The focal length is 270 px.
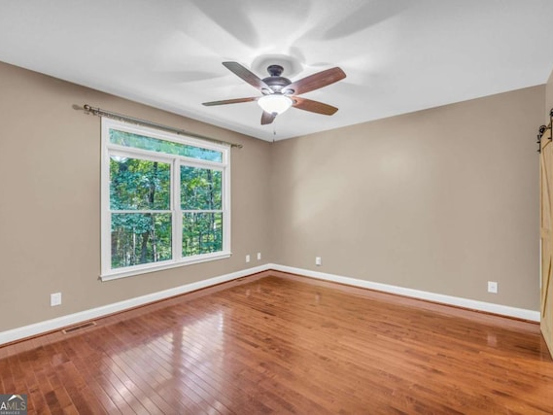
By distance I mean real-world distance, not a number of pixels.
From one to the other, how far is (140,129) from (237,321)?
2690 millimetres

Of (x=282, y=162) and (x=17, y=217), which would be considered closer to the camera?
(x=17, y=217)

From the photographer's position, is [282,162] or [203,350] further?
[282,162]

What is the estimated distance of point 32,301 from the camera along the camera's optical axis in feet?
8.89

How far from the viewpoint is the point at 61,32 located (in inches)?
82.7

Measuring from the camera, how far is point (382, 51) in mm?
2332

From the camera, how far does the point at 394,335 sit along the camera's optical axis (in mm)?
2745

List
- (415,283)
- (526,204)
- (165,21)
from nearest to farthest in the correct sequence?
(165,21) < (526,204) < (415,283)

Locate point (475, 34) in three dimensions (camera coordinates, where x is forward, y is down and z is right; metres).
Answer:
(2.10, -1.33, 1.53)

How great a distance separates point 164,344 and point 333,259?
2.94 meters

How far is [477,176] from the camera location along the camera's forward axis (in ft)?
10.9

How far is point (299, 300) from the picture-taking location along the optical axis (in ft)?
12.4

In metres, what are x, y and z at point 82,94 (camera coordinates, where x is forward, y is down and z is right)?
(3.04, -1.26, -2.16)

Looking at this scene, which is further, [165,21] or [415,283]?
[415,283]

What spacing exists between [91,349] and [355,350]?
2.38 m

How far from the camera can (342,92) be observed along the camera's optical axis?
10.5 ft

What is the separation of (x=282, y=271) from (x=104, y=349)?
3.33m

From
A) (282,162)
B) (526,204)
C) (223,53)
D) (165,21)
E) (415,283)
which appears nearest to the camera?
(165,21)

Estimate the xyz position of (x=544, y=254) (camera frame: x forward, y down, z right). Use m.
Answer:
(2.61, 0.45, 2.56)

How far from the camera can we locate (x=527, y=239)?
9.97 feet

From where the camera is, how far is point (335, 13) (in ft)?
6.12

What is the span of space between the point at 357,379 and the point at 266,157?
13.8 feet

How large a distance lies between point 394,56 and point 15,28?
3030 millimetres
